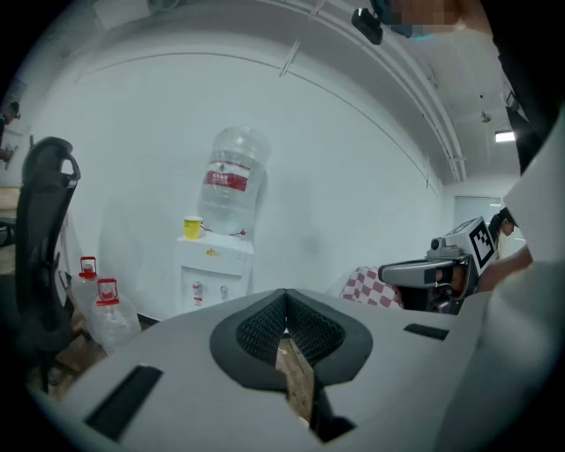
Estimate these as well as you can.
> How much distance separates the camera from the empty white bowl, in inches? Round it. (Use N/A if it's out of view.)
N/A
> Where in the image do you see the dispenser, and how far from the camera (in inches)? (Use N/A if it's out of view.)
(213, 270), 18 inches
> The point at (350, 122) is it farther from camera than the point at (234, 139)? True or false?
true
